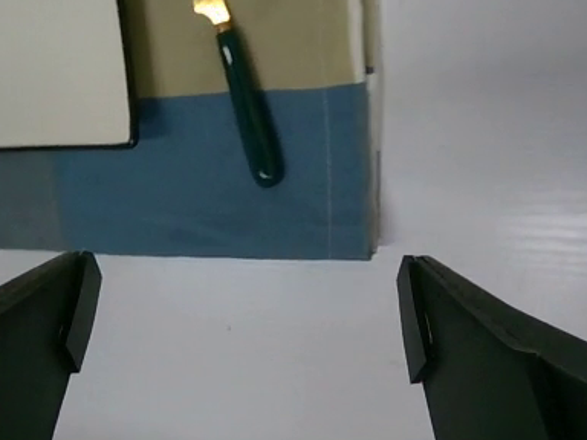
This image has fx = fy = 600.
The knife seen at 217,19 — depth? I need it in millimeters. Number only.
286
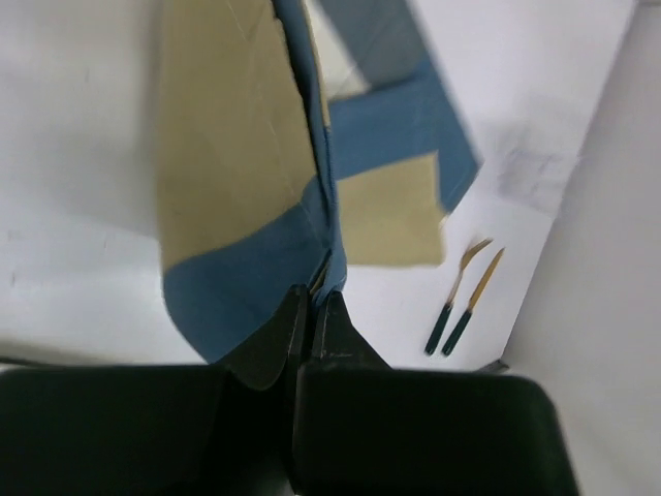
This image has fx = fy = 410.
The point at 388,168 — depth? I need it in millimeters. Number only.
388
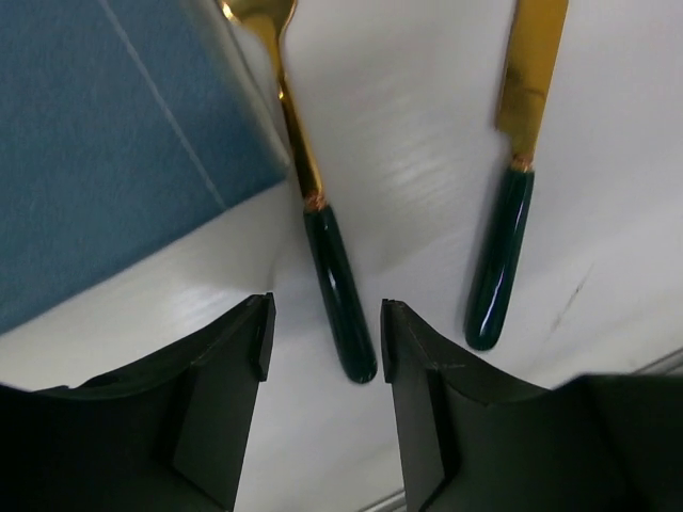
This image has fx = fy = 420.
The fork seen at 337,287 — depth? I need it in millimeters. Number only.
157
